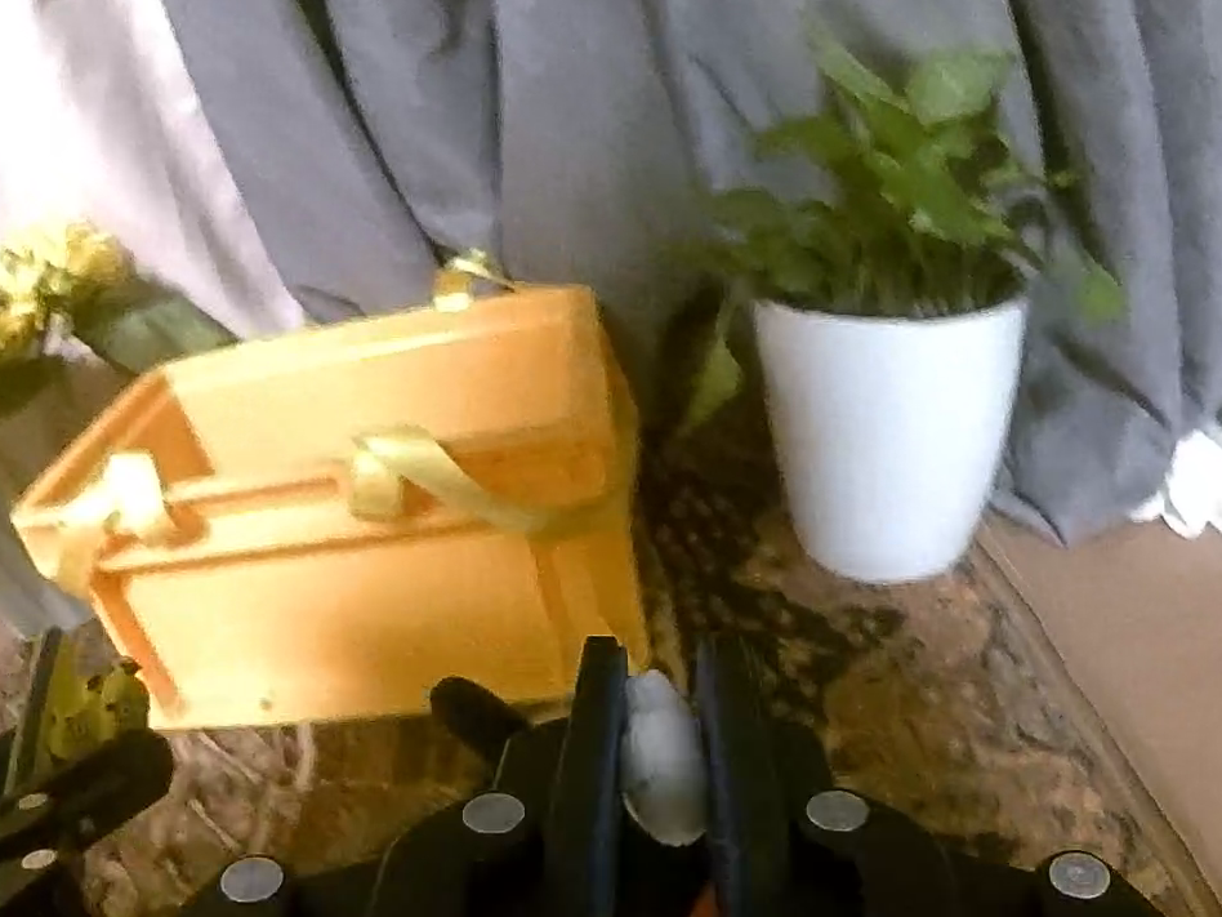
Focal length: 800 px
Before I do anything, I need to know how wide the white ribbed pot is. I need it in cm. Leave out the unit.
12.0
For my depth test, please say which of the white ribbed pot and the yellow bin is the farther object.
white ribbed pot
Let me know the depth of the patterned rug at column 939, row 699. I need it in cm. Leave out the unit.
33.7
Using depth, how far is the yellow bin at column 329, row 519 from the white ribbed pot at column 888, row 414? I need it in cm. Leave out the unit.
24.9
